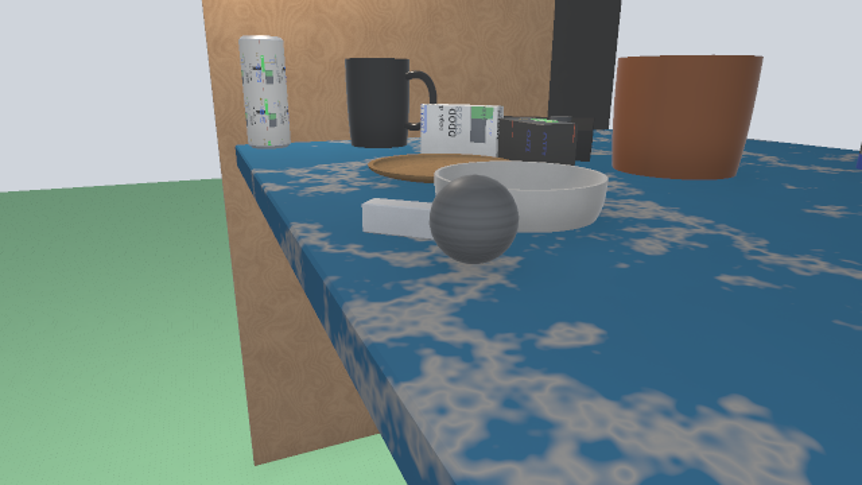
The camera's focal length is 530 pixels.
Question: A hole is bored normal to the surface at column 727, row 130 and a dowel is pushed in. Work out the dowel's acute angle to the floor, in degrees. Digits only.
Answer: 3

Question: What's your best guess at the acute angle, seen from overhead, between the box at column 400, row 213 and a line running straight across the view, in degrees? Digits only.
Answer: 20

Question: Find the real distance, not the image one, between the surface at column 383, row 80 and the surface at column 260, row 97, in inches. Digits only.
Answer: 6.0

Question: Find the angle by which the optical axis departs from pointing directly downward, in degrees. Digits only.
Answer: 73

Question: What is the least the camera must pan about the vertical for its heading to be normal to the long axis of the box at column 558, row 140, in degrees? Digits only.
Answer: 70

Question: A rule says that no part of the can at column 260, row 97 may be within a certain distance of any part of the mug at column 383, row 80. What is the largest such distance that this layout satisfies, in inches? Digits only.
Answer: 2.9

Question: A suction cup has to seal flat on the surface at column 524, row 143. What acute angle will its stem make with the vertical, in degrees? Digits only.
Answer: 90

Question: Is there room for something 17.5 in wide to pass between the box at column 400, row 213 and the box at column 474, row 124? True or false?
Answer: false

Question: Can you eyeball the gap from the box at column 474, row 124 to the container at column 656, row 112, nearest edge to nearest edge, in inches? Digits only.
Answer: 4.4

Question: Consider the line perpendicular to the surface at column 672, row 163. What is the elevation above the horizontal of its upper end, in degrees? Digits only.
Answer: 6

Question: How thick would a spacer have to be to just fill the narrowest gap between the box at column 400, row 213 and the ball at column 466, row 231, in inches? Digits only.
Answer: 0.6

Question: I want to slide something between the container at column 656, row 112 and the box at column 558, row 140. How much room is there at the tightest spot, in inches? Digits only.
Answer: 1.9

